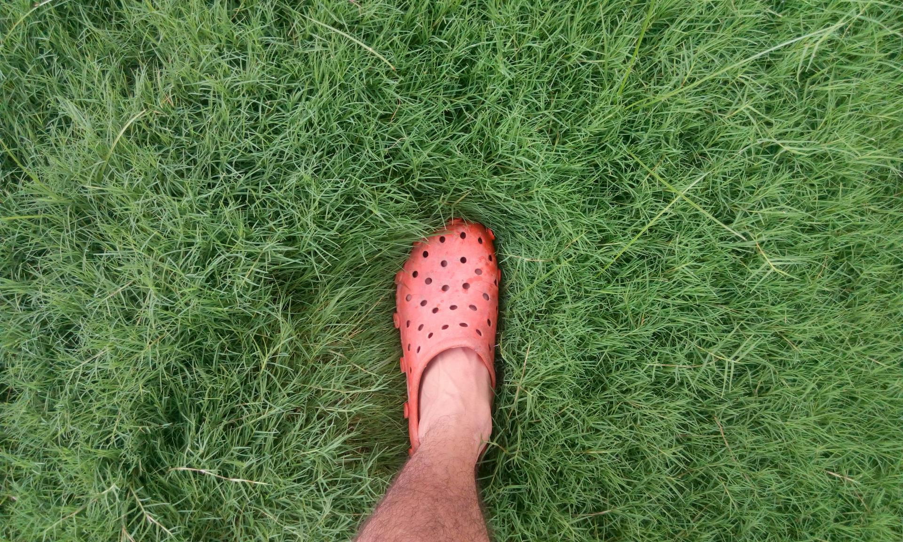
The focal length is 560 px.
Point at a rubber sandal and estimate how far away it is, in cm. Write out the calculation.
Location: (447, 304)
Opposite edges: (409, 451), (471, 222)
Size in pixels = sqrt((471 - 409)^2 + (451 - 222)^2) = 237 px
Physical size: about 25.0 cm
Depth = focal length * physical size / size in pixels = 560 * 25.0 / 237 = 59.1 cm
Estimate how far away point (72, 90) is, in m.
0.531
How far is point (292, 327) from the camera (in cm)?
53.4
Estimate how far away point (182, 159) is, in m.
0.522
